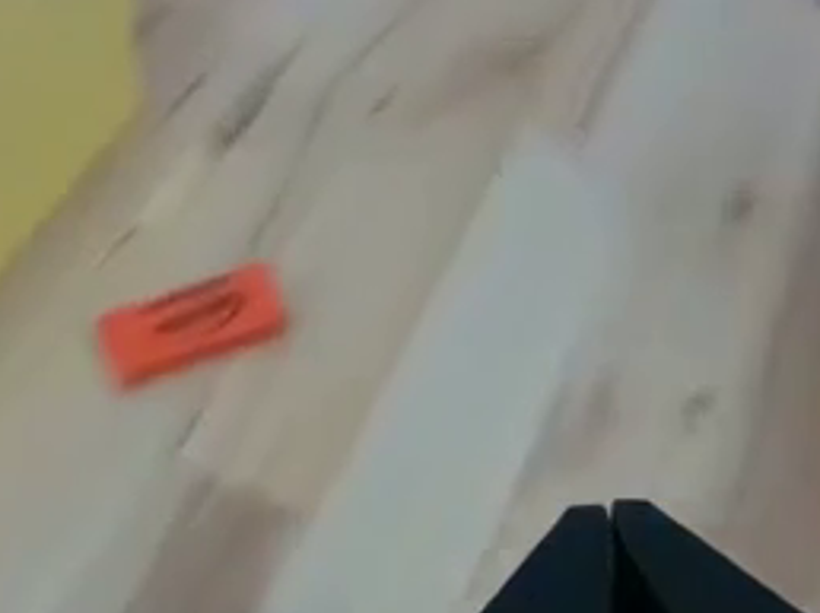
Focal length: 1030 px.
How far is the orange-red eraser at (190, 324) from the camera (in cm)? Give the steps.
True span ≈ 4.7 cm
Edges: (103, 354), (278, 295)
Apparent span = √((278 − 103)² + (354 − 295)²) = 185 px
Distance from the camera = focal length × true span ÷ apparent span = 1030 × 4.7 ÷ 185 = 26.2 cm
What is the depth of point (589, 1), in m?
0.371
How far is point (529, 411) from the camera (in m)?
0.276
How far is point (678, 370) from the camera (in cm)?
28.9
